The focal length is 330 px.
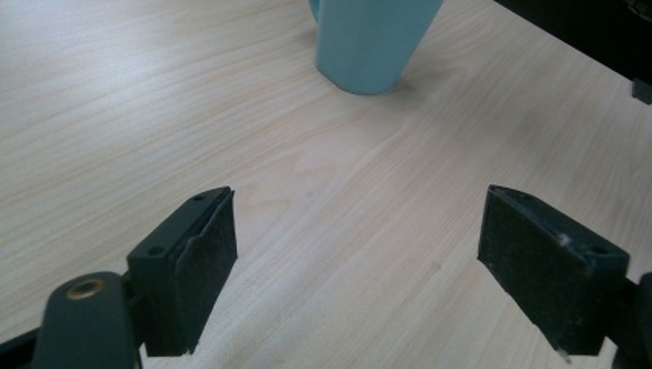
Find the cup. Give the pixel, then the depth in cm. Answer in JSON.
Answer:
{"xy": [369, 39], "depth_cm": 22.2}

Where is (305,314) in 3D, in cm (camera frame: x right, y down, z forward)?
(-0.9, 6.3, 16.1)

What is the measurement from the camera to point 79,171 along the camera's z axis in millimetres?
180

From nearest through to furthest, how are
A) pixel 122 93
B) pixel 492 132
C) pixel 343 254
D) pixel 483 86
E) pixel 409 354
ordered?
1. pixel 409 354
2. pixel 343 254
3. pixel 122 93
4. pixel 492 132
5. pixel 483 86

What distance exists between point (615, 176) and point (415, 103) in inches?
7.16

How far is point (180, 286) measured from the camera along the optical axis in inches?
2.59

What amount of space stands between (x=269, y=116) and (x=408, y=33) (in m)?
0.11

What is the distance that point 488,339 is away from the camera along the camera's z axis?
0.568 ft

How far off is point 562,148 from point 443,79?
11.8 centimetres

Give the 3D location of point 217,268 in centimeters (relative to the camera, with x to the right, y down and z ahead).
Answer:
(-2.7, 2.1, 8.3)

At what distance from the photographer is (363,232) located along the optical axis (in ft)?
0.64

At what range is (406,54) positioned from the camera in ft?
0.80

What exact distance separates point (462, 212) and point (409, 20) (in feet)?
0.42

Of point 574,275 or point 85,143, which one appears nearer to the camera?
point 574,275

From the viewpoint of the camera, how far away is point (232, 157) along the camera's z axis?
206 mm

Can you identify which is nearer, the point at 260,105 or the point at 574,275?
the point at 574,275

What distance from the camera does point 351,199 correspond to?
206mm

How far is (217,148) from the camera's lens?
20.8cm
